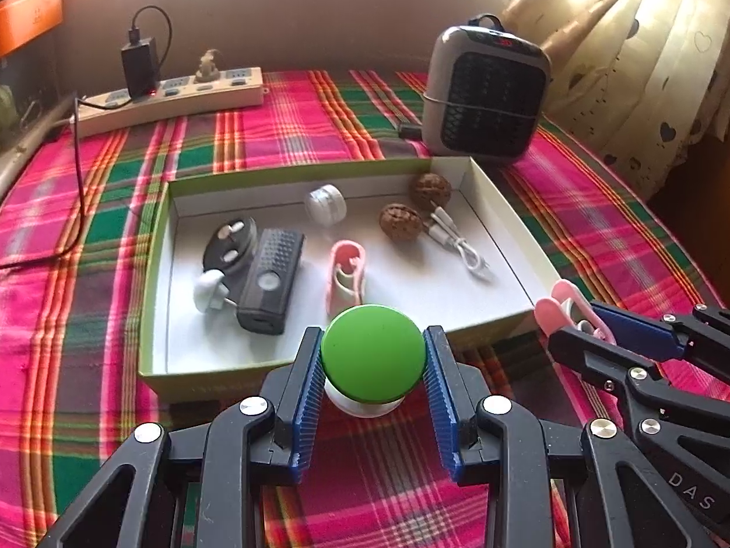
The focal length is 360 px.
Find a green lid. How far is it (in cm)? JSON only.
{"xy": [371, 347], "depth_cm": 10.6}
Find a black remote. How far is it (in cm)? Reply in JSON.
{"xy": [260, 307], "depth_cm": 17.7}
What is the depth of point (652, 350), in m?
0.126
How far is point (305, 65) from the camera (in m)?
0.523
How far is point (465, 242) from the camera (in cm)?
25.1
